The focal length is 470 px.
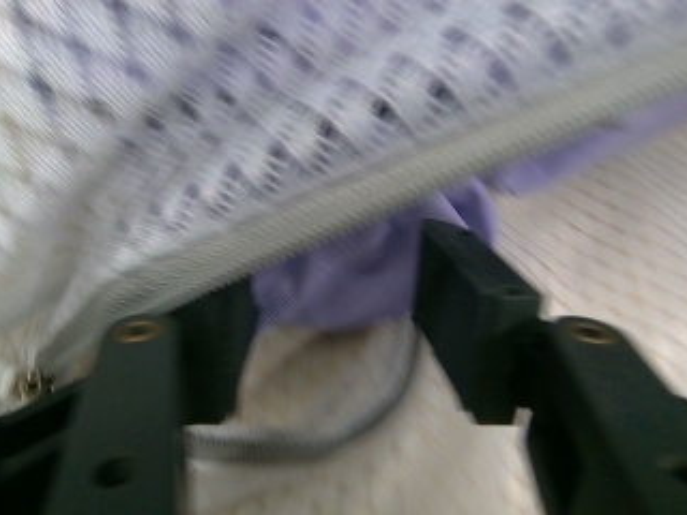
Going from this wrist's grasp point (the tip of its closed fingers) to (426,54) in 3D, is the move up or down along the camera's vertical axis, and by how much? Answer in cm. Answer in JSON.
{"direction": "up", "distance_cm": 3.3}

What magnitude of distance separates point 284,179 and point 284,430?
0.075 meters

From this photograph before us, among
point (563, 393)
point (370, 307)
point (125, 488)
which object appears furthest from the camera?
point (370, 307)

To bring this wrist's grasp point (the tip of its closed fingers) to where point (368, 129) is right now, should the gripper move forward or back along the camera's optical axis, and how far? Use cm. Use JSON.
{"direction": "back", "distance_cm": 4.2}

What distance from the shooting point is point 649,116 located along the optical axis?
6.68 inches

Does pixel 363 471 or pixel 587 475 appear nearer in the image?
pixel 587 475

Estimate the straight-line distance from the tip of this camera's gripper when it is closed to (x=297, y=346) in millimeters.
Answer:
26

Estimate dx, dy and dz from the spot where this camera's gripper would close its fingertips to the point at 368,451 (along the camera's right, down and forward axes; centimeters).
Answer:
(0.6, 4.8, 0.9)

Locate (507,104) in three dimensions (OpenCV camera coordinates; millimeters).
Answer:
(25, -23, 73)

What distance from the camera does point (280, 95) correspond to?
0.239 ft

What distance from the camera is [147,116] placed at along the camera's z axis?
72 mm

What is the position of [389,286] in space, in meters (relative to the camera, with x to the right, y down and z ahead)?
(0.011, 0.007, 0.114)

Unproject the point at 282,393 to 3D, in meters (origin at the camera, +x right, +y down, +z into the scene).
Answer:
(-0.016, 0.036, 0.123)

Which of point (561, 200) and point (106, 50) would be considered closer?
point (106, 50)

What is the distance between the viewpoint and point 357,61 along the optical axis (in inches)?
2.85

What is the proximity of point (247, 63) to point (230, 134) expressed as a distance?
0.011 meters

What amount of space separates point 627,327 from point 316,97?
12.1 cm

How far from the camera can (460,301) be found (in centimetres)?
8.1

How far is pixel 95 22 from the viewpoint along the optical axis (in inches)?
2.66

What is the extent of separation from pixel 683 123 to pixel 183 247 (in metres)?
0.185

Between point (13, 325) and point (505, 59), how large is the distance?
0.325 feet

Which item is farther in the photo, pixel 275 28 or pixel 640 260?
pixel 640 260

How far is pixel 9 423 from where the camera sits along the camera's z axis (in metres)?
0.058

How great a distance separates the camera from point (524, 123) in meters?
0.074

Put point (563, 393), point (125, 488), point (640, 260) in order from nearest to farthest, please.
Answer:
1. point (125, 488)
2. point (563, 393)
3. point (640, 260)

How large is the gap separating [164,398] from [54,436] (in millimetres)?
19

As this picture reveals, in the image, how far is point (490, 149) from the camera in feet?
0.242
